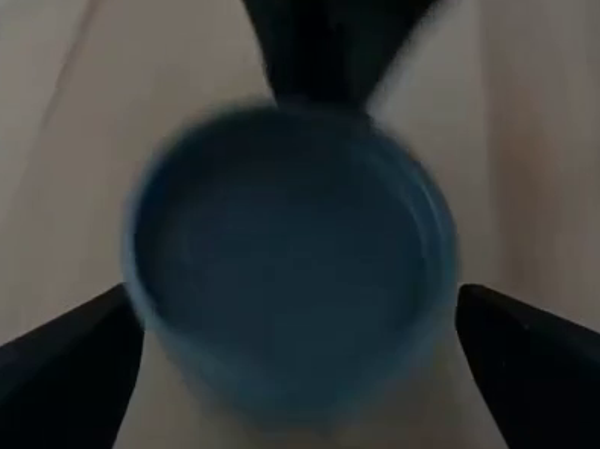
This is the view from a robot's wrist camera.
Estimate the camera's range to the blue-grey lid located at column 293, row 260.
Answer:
About 9.9cm from the camera.
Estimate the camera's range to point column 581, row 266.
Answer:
About 13.5cm from the camera.
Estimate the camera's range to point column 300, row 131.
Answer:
About 10.2cm from the camera.
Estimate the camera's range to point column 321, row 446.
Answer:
About 11.2cm from the camera.
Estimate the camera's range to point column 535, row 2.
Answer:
About 17.6cm from the camera.
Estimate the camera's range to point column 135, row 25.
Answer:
About 16.2cm from the camera.
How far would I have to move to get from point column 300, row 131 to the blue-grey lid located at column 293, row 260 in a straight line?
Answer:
Roughly 2.7cm in a straight line.
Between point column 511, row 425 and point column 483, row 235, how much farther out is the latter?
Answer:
Approximately 4.7cm.
